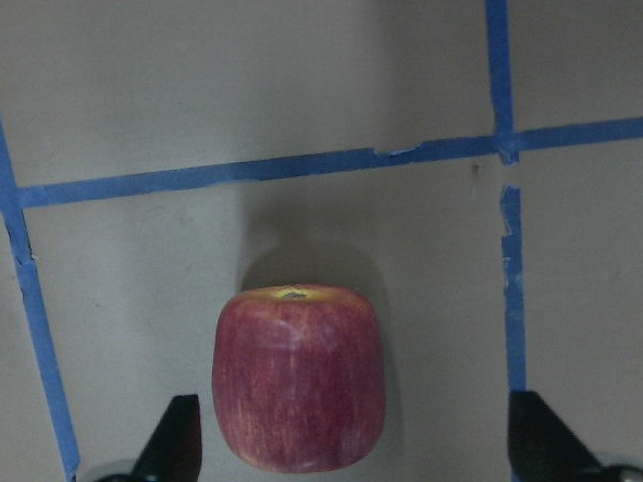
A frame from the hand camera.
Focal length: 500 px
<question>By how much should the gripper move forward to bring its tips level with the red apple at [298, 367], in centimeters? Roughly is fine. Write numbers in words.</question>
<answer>Two centimetres</answer>
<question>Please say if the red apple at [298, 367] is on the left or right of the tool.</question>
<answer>Left</answer>
